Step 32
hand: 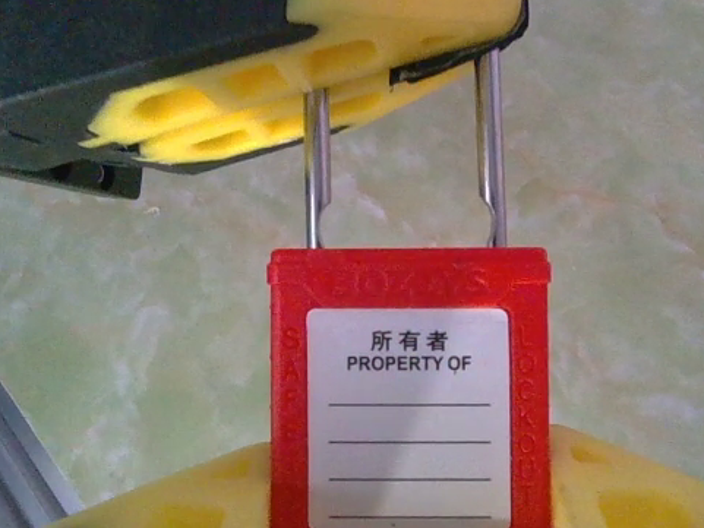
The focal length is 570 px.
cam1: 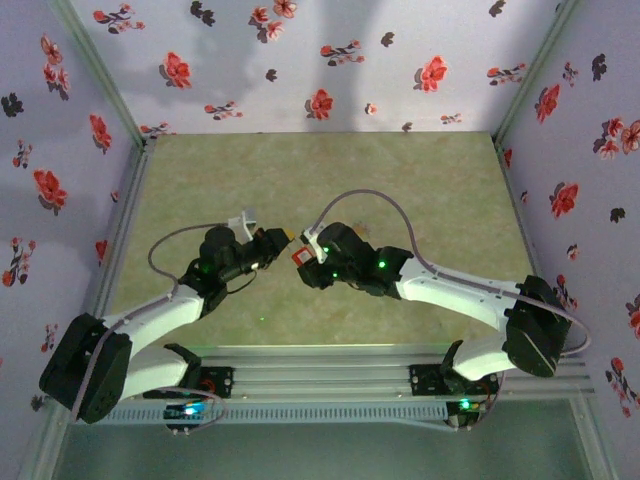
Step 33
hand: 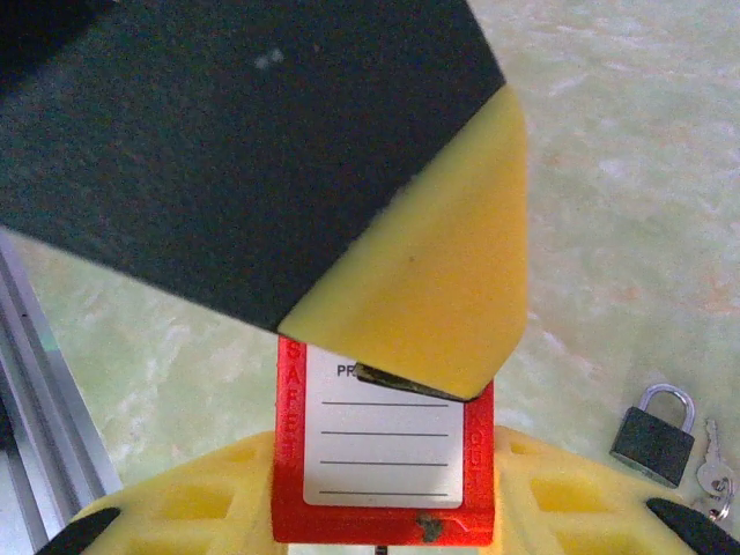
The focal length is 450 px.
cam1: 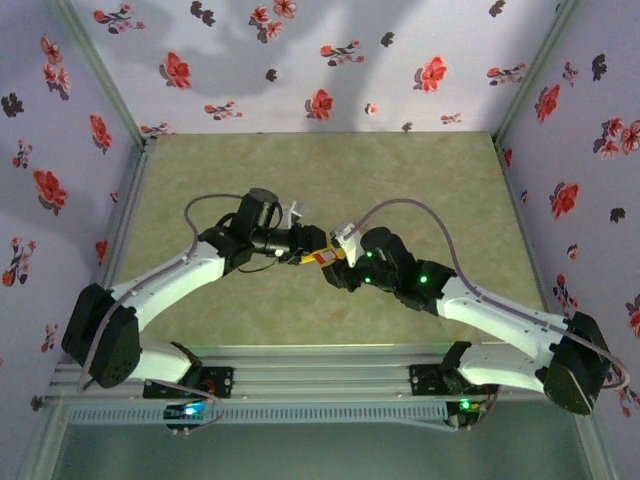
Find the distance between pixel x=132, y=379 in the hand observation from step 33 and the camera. 0.316 m
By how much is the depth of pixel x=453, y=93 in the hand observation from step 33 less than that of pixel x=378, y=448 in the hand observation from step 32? 0.030 m
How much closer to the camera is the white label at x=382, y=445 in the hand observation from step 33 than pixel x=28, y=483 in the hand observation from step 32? 0.219 m
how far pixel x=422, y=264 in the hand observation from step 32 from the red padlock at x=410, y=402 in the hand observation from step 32 0.019 m
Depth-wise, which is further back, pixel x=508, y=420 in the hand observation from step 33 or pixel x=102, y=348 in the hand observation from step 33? pixel x=102, y=348 in the hand observation from step 33
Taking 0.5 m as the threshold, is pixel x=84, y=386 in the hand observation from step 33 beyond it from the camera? no
